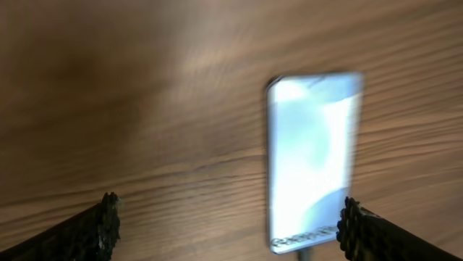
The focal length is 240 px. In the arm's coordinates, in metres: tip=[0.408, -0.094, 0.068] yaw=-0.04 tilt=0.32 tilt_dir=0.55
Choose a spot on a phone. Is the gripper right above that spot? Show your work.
Phone: at (312, 101)
Spot straight below the gripper: (200, 146)
Offset right in the image: about 0.086 m
Offset up in the image: about 0.031 m
Image right, in the arm's axes = (cos(yaw), sin(yaw)) = (cos(-0.04), sin(-0.04)) = (0.999, -0.040)
Image up, in the arm's axes = (-sin(yaw), cos(yaw)) = (0.040, 0.999)
Move = offset right * image right + offset up * image up = 0.086 * (0.999, -0.040) + 0.031 * (0.040, 0.999) = (0.087, 0.028) m
Goal = tip + move = (0.408, -0.094) + (0.087, 0.028) = (0.495, -0.066) m
Distance to move = sqrt(0.087^2 + 0.028^2) = 0.091 m
Lined up (within 0.02 m)? 0.091 >= 0.02, so no
